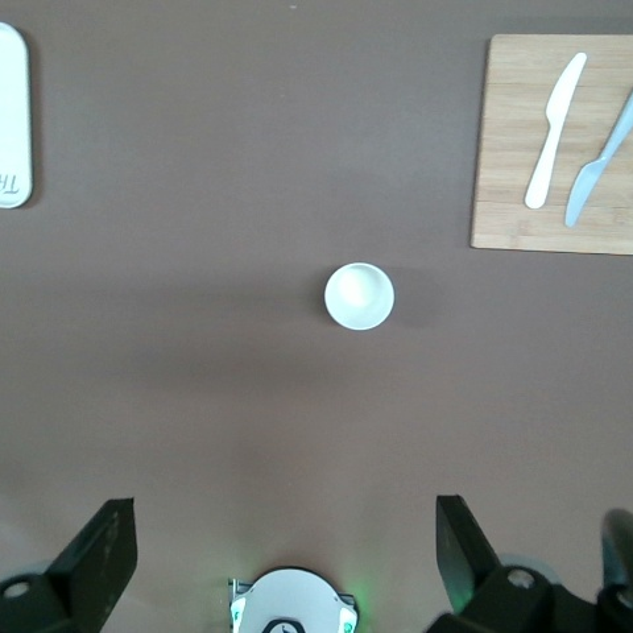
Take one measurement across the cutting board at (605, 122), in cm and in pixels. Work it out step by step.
Actual size ≈ 24.1 cm
Opposite edges: (605, 253), (606, 36)
Size in the image = √((606 − 605)² + (253 − 36)²) = 217 px
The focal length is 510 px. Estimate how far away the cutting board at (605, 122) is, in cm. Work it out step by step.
Distance from the camera = focal length × actual size ÷ size in the image = 510 × 24.1 ÷ 217 = 56.6 cm
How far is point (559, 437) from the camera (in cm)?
67.2
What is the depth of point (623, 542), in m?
0.118
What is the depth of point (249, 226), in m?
0.651
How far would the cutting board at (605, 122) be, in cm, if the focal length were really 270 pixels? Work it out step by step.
Distance from the camera = focal length × actual size ÷ size in the image = 270 × 24.1 ÷ 217 = 30.0 cm
